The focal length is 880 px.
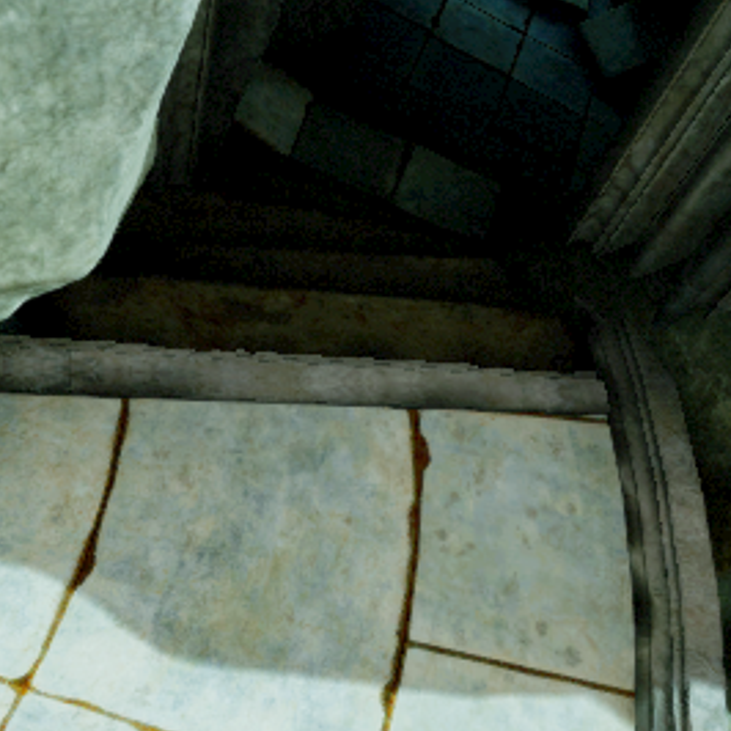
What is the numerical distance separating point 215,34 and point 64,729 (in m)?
3.69

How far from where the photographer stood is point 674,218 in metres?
5.04

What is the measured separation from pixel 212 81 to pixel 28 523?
2841mm

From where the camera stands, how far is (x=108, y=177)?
9.59 ft

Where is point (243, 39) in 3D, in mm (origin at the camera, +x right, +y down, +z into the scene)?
(-616, -1791, 5461)

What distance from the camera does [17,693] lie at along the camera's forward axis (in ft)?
11.9

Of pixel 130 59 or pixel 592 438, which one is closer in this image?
pixel 130 59

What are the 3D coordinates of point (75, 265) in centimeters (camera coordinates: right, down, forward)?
(-91, -30, 319)

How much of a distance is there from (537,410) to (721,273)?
1.35 m

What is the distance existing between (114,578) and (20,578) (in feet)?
1.15

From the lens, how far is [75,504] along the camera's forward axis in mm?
4122

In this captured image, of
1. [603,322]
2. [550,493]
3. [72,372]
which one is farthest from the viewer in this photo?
[603,322]

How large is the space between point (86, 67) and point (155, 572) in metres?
2.22

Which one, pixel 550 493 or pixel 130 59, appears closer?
pixel 130 59

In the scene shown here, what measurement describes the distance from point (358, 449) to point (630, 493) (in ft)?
5.25

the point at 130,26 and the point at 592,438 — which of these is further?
the point at 592,438

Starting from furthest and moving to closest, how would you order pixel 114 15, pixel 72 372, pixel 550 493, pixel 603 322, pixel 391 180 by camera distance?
pixel 391 180 > pixel 603 322 > pixel 550 493 > pixel 72 372 > pixel 114 15

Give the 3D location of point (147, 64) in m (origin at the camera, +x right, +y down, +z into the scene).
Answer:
(-0.55, -0.78, 2.63)

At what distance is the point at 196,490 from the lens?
4.29 m

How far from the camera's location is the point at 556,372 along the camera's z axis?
5410 millimetres

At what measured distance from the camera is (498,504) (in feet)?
15.3

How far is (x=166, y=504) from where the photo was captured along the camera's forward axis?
4.22 meters

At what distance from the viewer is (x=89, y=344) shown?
4.70m
